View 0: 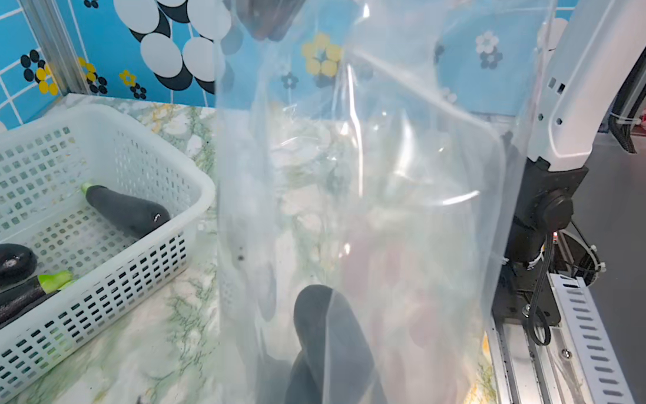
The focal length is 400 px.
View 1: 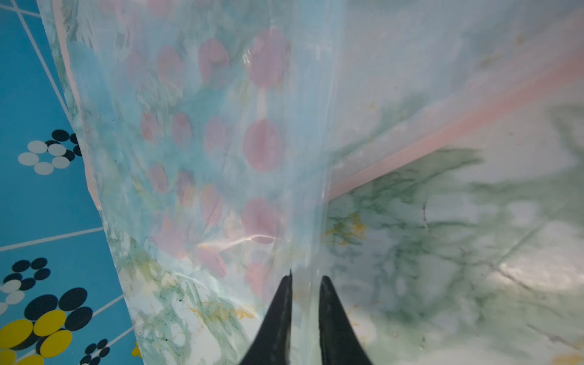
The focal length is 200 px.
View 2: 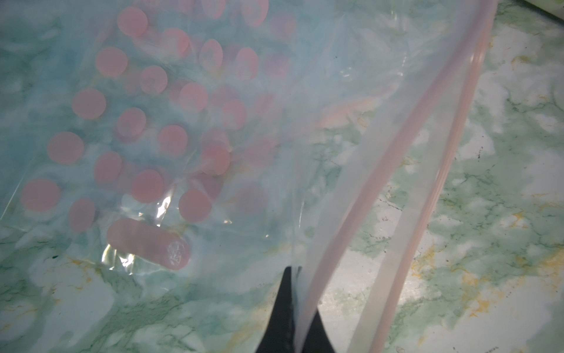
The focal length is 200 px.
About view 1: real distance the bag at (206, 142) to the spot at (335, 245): 10 cm
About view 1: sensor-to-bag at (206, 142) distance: 14 cm
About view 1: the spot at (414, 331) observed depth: 9 cm
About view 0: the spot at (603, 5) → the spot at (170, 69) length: 71 cm
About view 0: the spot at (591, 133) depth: 34 cm
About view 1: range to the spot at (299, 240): 11 cm
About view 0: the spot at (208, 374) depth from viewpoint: 38 cm
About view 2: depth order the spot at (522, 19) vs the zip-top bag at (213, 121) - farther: the spot at (522, 19)
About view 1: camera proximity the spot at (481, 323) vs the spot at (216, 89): the spot at (481, 323)
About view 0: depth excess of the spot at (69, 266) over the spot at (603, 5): 18 cm
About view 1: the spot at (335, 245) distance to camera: 10 cm
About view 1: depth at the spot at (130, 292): 28 cm
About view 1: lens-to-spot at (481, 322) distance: 8 cm
